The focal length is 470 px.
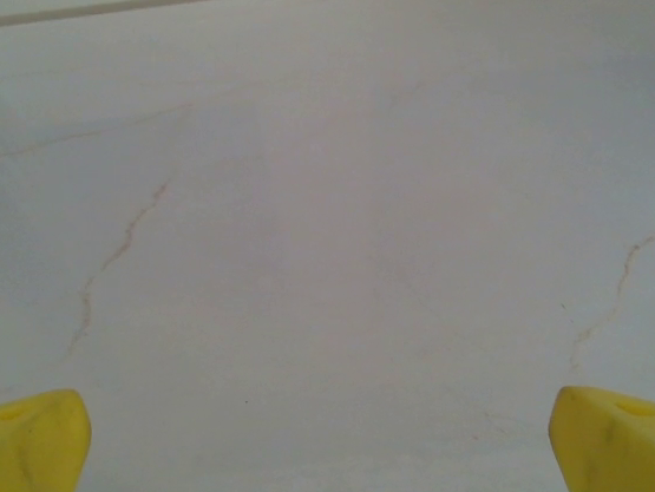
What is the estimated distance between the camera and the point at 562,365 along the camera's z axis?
158mm

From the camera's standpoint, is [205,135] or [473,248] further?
[205,135]

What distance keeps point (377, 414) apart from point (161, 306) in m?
0.094

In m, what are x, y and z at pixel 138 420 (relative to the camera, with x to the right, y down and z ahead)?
(-0.064, 0.059, 0.155)

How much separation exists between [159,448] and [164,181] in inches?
5.25

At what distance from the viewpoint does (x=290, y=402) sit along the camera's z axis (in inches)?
6.13

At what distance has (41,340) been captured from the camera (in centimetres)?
17.7

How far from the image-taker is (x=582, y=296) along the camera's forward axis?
0.175 meters

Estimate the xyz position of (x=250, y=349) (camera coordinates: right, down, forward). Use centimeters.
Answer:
(-2.8, 3.8, 16.9)

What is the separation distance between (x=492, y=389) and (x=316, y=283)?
2.91 inches

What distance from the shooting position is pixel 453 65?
28.3 cm

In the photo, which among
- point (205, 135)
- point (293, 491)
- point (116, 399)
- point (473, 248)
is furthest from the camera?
point (205, 135)

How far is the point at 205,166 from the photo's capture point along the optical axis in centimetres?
23.8

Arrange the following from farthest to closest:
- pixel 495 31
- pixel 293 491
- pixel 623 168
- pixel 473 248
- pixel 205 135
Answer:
pixel 495 31 → pixel 205 135 → pixel 623 168 → pixel 473 248 → pixel 293 491

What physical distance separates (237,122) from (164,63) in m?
0.098

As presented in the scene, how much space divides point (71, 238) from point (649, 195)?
0.260 metres

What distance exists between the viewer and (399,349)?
16.6 cm

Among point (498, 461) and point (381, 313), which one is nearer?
point (498, 461)

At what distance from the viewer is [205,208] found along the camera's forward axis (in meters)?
0.218

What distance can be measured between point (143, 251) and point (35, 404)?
127 millimetres

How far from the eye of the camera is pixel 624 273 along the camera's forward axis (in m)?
0.180

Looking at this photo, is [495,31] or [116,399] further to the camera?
[495,31]

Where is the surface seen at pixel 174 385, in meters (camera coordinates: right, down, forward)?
(-0.054, 0.049, 0.162)
